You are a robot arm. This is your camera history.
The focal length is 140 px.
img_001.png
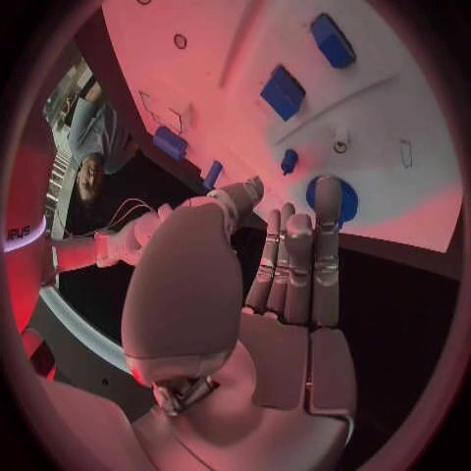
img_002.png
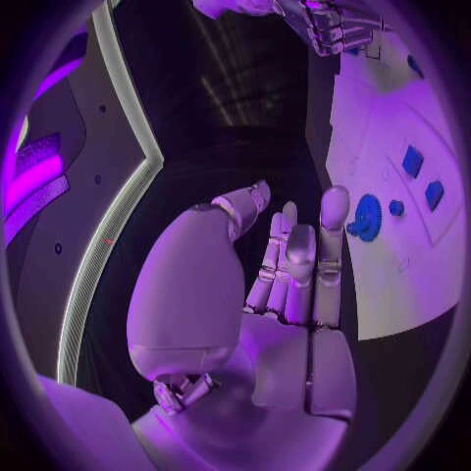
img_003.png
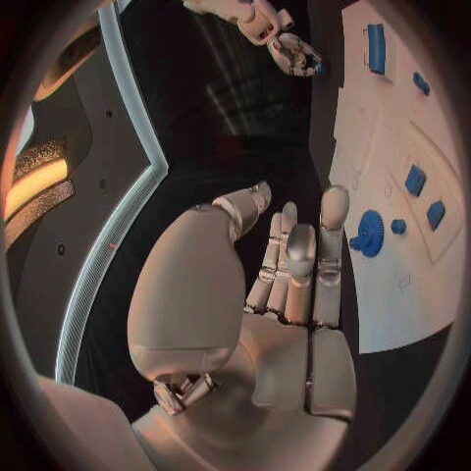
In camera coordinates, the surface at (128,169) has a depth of 1054 mm.
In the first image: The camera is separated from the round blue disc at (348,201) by 101 mm.
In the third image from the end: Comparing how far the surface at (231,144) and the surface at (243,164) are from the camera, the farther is the surface at (243,164).
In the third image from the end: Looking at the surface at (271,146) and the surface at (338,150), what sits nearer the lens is the surface at (338,150).
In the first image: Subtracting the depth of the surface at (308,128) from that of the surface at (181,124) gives 50 mm.
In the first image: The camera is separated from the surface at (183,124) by 134 mm.
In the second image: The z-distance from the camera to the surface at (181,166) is 1216 mm.
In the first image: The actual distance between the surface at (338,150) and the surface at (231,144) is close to 124 mm.
